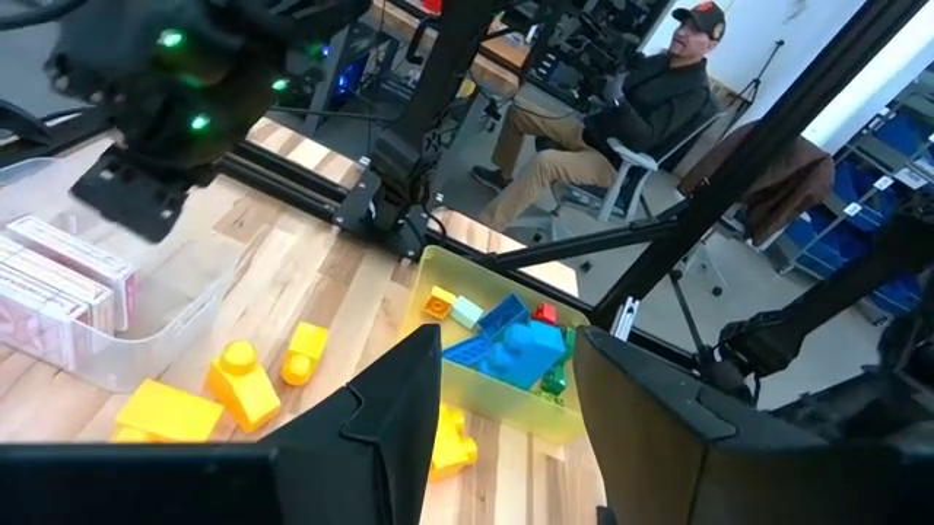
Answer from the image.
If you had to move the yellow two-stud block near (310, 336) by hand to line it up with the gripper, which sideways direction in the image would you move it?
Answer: right
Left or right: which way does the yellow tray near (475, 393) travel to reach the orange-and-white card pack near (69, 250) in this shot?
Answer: left
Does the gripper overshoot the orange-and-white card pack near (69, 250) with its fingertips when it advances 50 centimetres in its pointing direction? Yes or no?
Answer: yes
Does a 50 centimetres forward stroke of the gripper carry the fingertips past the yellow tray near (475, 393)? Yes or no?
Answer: yes
